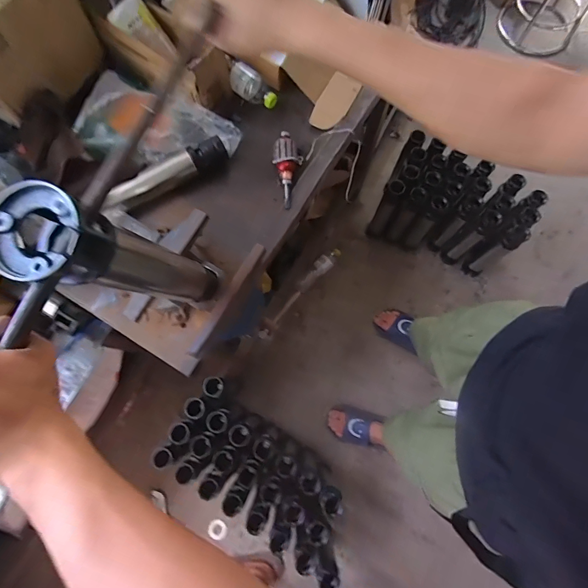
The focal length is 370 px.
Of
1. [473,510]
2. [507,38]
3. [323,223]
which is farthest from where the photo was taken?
[507,38]

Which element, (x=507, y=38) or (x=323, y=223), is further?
(x=507, y=38)

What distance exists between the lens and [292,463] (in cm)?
104.4

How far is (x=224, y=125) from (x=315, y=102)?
229 mm

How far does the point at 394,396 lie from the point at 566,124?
3.990 ft

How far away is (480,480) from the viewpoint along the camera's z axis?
47.7cm

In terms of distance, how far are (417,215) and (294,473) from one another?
3.046 ft

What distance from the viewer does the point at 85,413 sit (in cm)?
111.9

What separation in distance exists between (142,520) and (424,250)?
1.533 meters

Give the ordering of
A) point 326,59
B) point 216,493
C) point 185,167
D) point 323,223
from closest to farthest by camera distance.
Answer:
point 326,59, point 185,167, point 216,493, point 323,223

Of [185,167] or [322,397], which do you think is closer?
[185,167]

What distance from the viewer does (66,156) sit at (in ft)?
2.353

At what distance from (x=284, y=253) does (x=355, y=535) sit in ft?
3.444

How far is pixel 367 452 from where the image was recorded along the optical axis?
1351mm

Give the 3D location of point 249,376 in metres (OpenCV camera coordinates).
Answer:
(-0.164, 0.304, 1.355)

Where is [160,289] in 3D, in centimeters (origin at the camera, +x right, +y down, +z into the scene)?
(-16.2, -0.6, 44.4)

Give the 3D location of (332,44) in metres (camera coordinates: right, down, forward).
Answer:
(0.036, -0.232, 0.333)

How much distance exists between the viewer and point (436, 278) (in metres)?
1.540

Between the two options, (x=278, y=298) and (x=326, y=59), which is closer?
(x=326, y=59)

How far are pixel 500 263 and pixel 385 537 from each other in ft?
3.852

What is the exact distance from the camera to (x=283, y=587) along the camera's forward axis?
3.997 ft

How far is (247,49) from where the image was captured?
35.7cm

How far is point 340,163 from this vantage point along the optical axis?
4.617 ft
